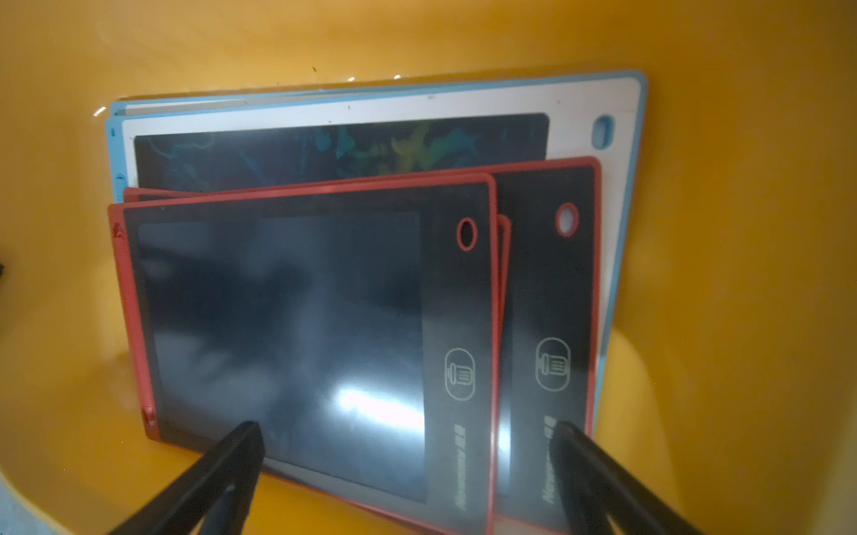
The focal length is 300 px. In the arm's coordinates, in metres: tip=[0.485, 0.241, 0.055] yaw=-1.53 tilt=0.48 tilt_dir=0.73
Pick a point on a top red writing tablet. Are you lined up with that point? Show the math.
Top red writing tablet: at (296, 333)
Going straight down, the gripper lands at: (435, 392)
Error right in the image ≈ -0.066 m
Error up in the image ≈ 0.018 m
Image right, in the arm's axes = (cos(yaw), sin(yaw)) = (cos(-1.53), sin(-1.53)) = (0.041, -0.999)
Image up, in the arm's axes = (-sin(yaw), cos(yaw)) = (0.999, 0.041)
Move = error right * image right + error up * image up = -0.066 * (0.041, -0.999) + 0.018 * (0.999, 0.041) = (0.015, 0.067) m
Target = tip + move = (0.485, 0.241) + (0.015, 0.067) = (0.500, 0.308) m
Length of the move = sqrt(0.015^2 + 0.067^2) = 0.069 m
Lined up (within 0.02 m)? 0.069 >= 0.02, so no
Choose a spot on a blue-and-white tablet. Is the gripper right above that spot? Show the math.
Blue-and-white tablet: at (343, 138)
Going straight down, the gripper lands at: (435, 392)
Error right in the image ≈ -0.041 m
Error up in the image ≈ 0.098 m
Image right, in the arm's axes = (cos(yaw), sin(yaw)) = (cos(-1.53), sin(-1.53)) = (0.041, -0.999)
Image up, in the arm's axes = (-sin(yaw), cos(yaw)) = (0.999, 0.041)
Move = error right * image right + error up * image up = -0.041 * (0.041, -0.999) + 0.098 * (0.999, 0.041) = (0.096, 0.045) m
Target = tip + move = (0.485, 0.241) + (0.096, 0.045) = (0.581, 0.286) m
Length of the move = sqrt(0.096^2 + 0.045^2) = 0.106 m
Lined up (within 0.02 m)? 0.106 >= 0.02, so no
